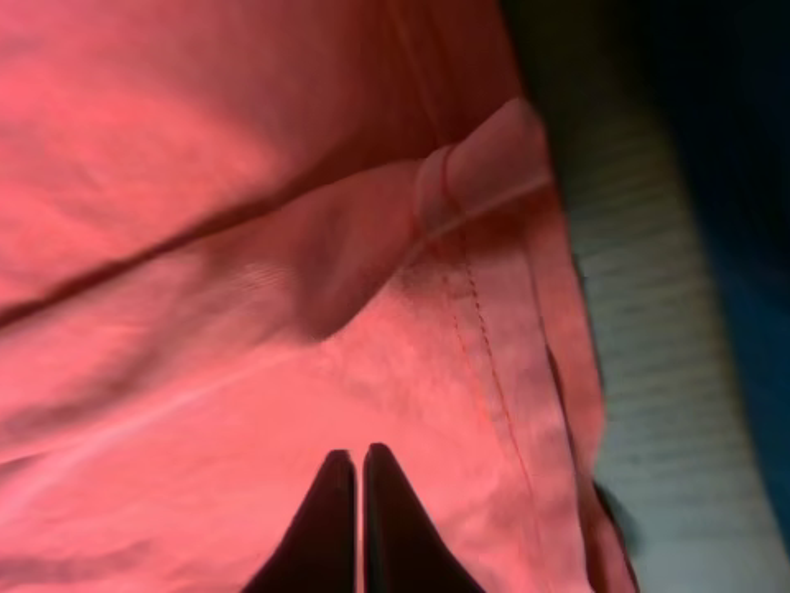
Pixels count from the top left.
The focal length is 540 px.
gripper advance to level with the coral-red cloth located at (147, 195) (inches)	2.1
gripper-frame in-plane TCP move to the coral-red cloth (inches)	2.0 left, 1.6 up
